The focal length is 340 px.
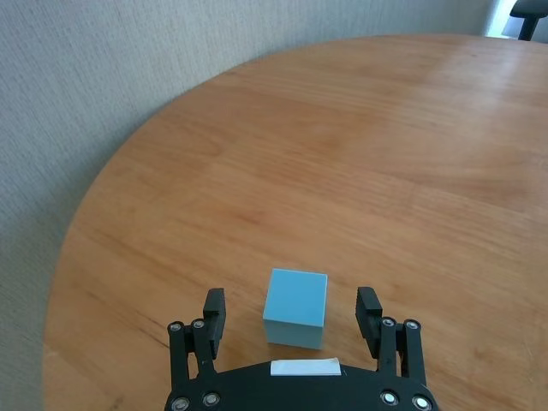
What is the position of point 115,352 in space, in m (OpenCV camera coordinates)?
(-0.089, 0.082, 0.191)

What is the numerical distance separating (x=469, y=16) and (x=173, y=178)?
1.034 meters

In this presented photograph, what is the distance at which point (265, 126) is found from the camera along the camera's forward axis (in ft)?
1.103

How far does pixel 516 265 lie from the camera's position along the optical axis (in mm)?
207

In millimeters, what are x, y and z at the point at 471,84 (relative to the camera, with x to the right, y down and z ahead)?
(215, -133, 355)

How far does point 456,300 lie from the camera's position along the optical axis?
196mm

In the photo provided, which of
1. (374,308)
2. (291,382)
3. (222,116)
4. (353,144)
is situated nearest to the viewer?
(291,382)

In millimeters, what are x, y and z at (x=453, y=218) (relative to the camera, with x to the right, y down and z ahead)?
(130, 7, 237)

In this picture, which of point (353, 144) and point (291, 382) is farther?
point (353, 144)

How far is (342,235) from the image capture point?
0.236 m

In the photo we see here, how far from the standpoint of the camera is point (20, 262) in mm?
358

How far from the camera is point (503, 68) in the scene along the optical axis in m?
0.373

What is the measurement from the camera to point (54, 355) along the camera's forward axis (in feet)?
0.633

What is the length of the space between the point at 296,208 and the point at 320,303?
0.327 feet

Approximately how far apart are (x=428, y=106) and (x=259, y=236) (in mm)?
227

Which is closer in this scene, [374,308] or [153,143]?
[374,308]

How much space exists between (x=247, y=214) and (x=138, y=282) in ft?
0.296

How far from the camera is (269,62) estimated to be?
1.426 feet

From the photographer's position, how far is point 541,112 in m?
0.311

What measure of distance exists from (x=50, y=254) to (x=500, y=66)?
551 mm

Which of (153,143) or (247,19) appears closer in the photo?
(153,143)

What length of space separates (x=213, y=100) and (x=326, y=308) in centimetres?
27.5

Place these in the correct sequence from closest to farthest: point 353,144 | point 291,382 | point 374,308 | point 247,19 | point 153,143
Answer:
point 291,382 → point 374,308 → point 353,144 → point 153,143 → point 247,19
